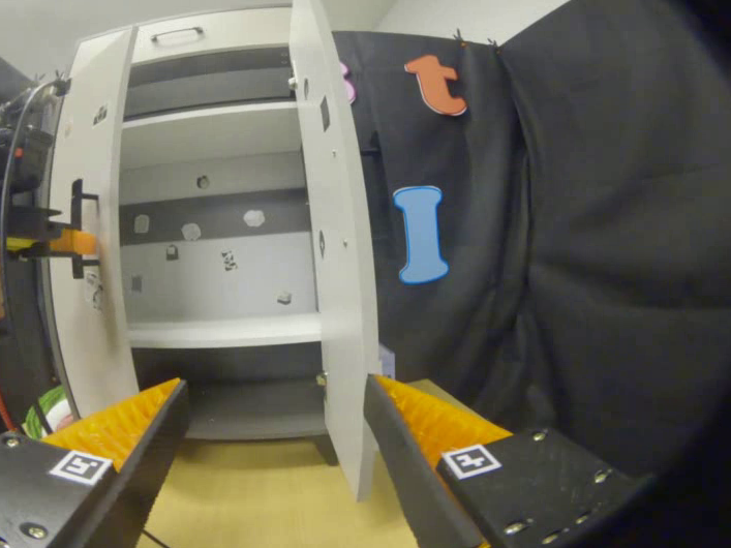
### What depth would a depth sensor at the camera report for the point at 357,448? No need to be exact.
Depth: 0.31 m.

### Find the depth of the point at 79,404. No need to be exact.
I'd say 0.41 m.

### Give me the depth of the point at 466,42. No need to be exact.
0.94 m.

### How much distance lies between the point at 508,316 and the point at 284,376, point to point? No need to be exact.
Just about 0.74 m.

